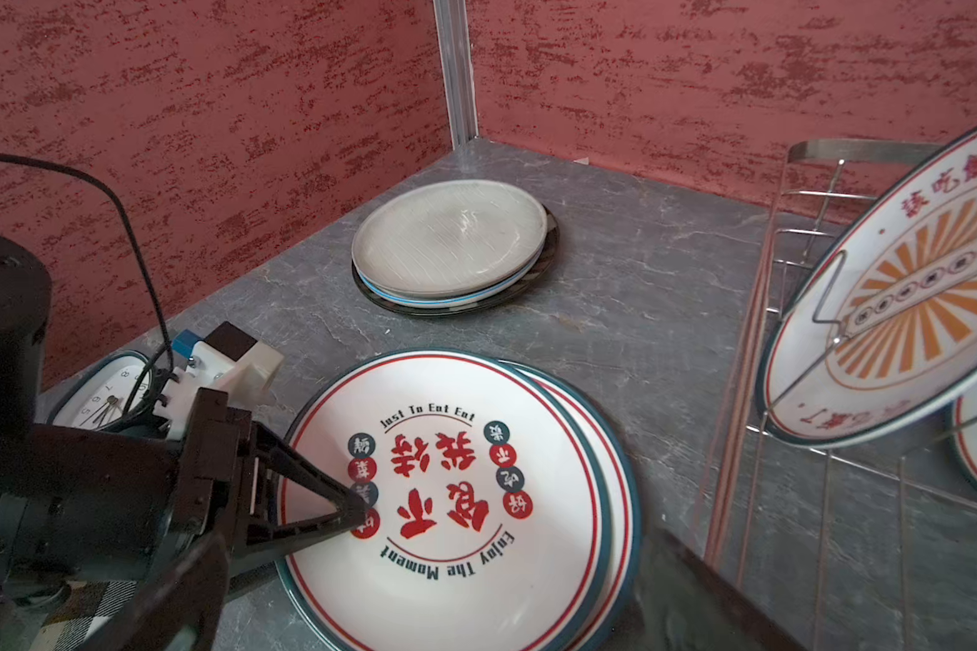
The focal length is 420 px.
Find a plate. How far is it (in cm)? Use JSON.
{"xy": [453, 237], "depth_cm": 46.5}
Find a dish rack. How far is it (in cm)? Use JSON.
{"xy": [866, 525], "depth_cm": 23.3}
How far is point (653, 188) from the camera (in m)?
0.507
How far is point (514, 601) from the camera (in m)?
0.221
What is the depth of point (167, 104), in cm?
47.2
